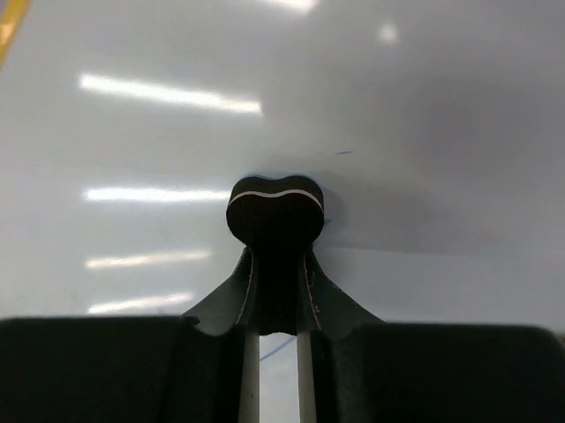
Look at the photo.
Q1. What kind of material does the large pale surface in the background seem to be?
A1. It seems to be a smooth, glossy material, like a coated board.

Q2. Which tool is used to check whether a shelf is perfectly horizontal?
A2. A spirit level

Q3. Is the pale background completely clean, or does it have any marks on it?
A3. It is not completely clean, as a few blue marks are on it.

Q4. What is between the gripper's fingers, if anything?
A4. A dark, eraser-like object

Q5. Camera-to-small black eraser @ [275, 210] range?
A5. 12.9 centimetres.

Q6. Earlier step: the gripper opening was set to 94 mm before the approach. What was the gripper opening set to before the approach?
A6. It was set to 94 mm.

